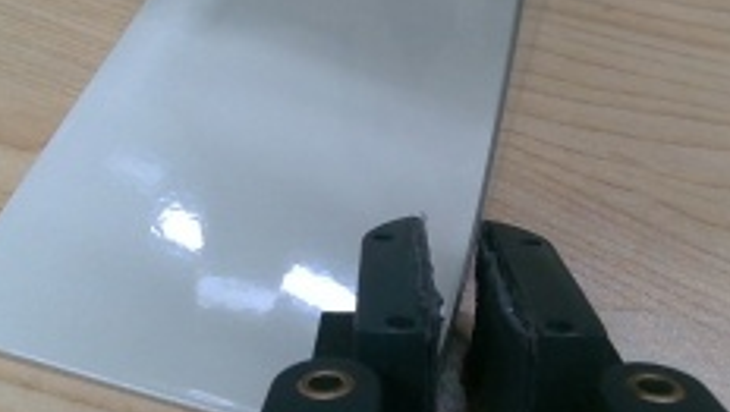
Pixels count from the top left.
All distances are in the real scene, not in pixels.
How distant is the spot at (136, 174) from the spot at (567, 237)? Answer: About 8.2 centimetres.
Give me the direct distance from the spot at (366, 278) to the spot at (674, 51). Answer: About 10.0 centimetres.
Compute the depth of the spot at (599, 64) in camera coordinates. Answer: About 14.5 centimetres.
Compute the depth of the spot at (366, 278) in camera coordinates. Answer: About 8.4 centimetres.
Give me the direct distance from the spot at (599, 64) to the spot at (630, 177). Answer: About 3.0 centimetres.
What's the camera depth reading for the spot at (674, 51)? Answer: About 14.6 centimetres.
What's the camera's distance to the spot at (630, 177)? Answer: About 12.8 centimetres.
